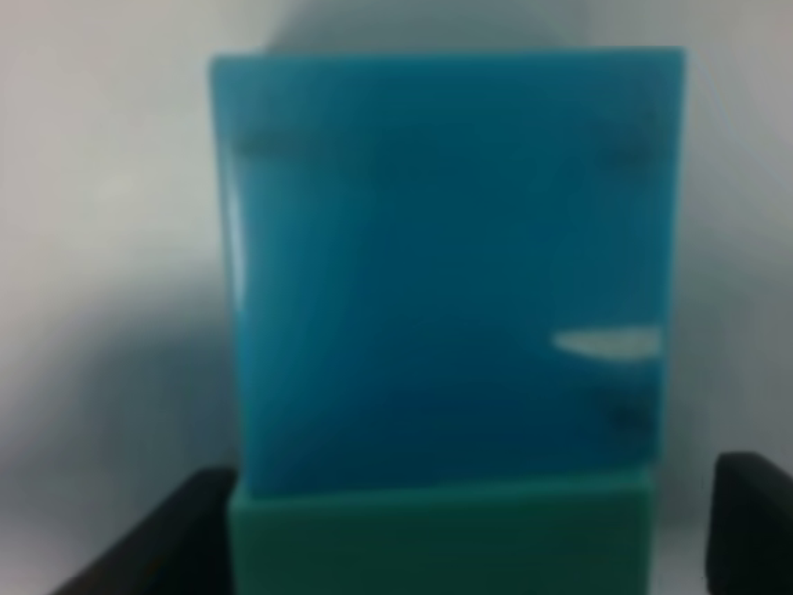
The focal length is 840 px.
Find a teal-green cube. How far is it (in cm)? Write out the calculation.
Location: (438, 552)
Endpoints: (233, 545), (649, 545)
Size in pixels = 649 - 233 = 416 px
True size ≈ 4.3 cm
Distance = focal length * true size / size in pixels = 840 * 4.3 / 416 = 8.7 cm
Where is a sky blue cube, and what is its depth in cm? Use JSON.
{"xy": [444, 269], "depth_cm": 8.0}
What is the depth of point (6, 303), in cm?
11.2
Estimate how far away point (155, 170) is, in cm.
10.9
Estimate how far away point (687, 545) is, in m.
0.128
